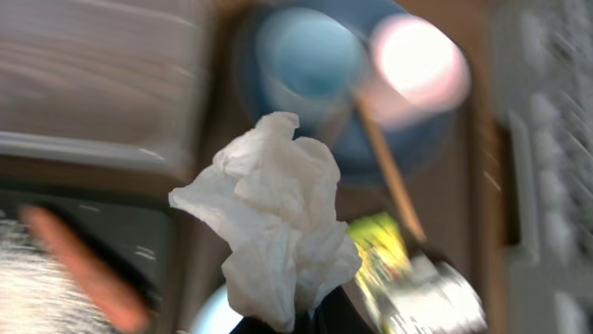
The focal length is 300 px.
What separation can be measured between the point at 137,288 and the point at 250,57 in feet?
0.745

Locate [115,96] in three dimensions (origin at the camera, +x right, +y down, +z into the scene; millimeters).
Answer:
(-176, -68, 286)

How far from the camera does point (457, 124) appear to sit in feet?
1.125

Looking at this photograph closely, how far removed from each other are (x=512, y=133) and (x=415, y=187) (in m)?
0.128

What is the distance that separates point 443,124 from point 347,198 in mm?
115

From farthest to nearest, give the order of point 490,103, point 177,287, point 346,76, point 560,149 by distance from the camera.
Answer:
point 490,103 > point 560,149 > point 177,287 > point 346,76

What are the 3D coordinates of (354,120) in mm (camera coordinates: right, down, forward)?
(58, -49, 313)

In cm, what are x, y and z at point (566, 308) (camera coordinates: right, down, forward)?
(23.0, 12.1, 25.6)

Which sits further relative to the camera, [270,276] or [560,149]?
[560,149]

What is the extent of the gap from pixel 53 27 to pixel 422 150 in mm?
374

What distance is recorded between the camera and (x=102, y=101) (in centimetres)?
28.3

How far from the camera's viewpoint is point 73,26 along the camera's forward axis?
0.294 metres

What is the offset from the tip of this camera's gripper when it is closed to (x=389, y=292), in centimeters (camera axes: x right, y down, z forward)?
(8.5, 8.2, 18.2)

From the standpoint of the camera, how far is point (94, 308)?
0.244 meters

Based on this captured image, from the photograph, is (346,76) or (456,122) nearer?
(346,76)

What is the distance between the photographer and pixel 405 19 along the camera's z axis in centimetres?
25.4

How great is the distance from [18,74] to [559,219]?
0.514m

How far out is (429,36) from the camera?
25.9 centimetres

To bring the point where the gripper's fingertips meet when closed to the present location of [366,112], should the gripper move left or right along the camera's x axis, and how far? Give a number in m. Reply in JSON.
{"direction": "right", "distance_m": 0.064}

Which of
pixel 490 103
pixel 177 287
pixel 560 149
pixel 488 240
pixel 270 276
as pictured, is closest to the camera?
pixel 270 276

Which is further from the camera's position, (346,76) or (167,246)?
(167,246)

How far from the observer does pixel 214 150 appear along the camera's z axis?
290 mm

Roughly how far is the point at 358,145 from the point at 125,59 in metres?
0.248

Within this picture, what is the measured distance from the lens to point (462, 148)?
0.337 m

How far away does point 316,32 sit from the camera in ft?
0.797

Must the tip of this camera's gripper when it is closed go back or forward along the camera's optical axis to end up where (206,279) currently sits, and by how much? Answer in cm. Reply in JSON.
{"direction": "forward", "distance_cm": 16.9}

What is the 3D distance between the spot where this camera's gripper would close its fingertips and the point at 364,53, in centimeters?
20.1
